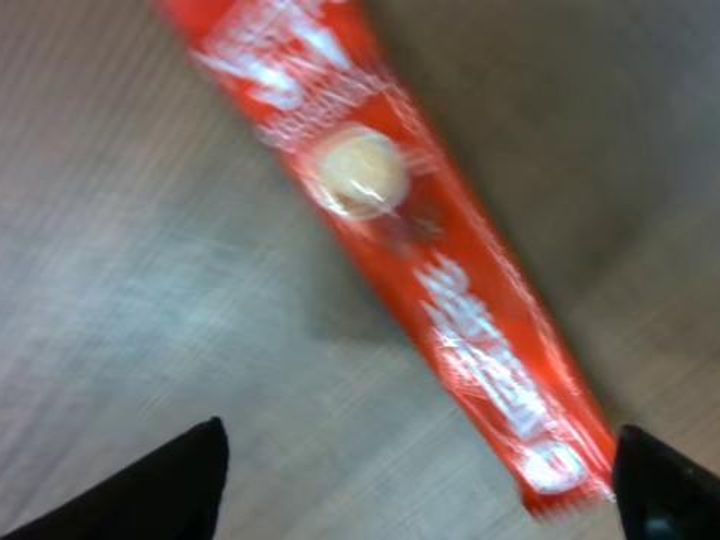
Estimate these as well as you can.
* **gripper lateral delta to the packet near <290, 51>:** Left by 25 mm.
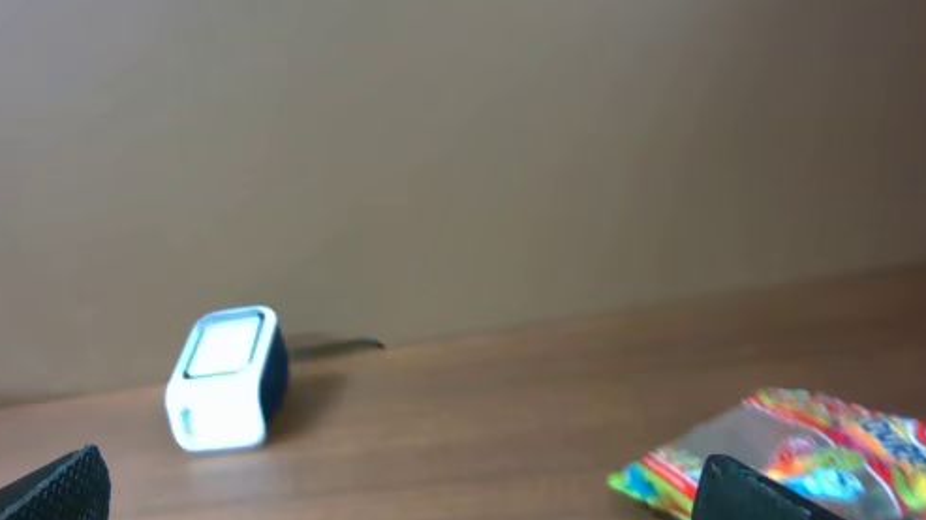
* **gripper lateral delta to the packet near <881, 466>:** Right by 234 mm.
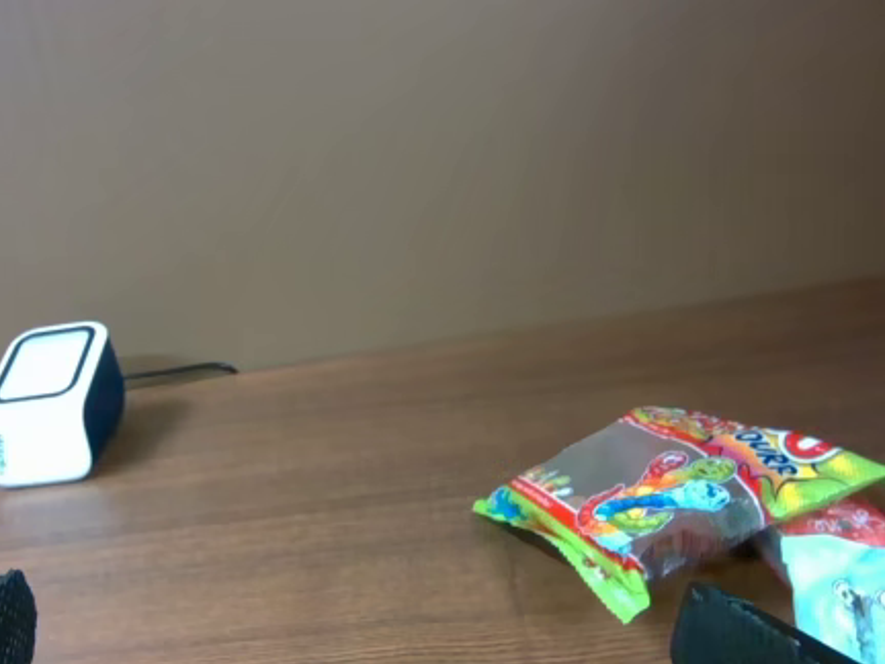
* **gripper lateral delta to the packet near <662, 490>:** Right by 142 mm.
